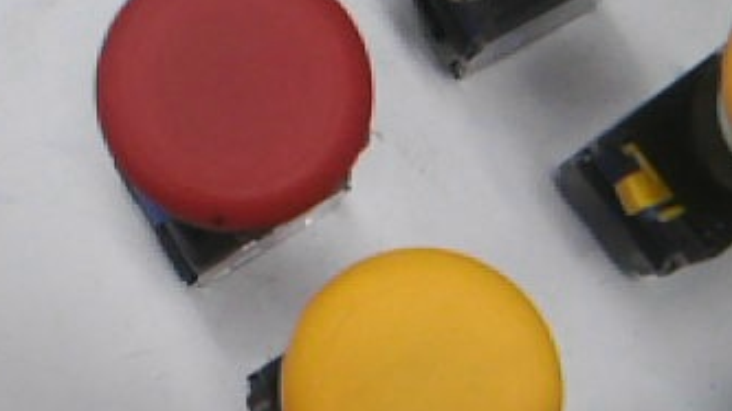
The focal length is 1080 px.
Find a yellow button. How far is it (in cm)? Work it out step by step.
Location: (423, 368)
Edge pixels: (282, 391), (561, 391)
Size in the image = 561 - 282 = 279 px
Physical size ≈ 3.8 cm
Depth = focal length × physical size / size in the image = 1080 × 3.8 / 279 = 14.7 cm
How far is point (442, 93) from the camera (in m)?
0.228
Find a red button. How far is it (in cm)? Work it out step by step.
Location: (231, 69)
Edge pixels: (97, 92), (370, 92)
Size in the image = 370 - 97 = 273 px
Physical size ≈ 3.8 cm
Depth = focal length × physical size / size in the image = 1080 × 3.8 / 273 = 15.0 cm
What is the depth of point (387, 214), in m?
0.224
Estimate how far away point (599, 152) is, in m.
0.207
